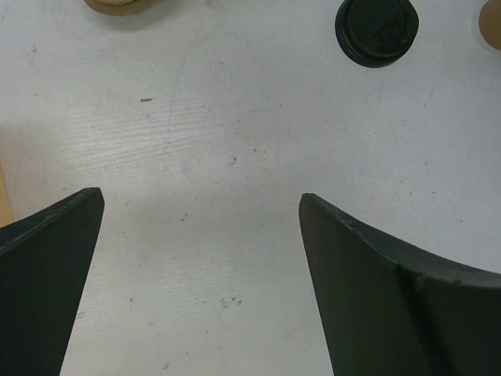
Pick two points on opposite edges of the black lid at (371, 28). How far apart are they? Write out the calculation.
Actual size ≈ 8.9 cm
Edge pixels: (343, 48), (409, 4)
Size in the image = √((409 - 343)² + (48 - 4)²) = 79 px
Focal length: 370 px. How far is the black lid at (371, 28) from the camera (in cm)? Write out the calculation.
Depth = focal length · actual size / size in the image = 370 · 8.9 / 79 = 41.7 cm
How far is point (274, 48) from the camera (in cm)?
40.7
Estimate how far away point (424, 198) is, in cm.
42.3
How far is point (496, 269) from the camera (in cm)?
43.1
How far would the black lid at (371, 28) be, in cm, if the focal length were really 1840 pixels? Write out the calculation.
Depth = focal length · actual size / size in the image = 1840 · 8.9 / 79 = 207.3 cm
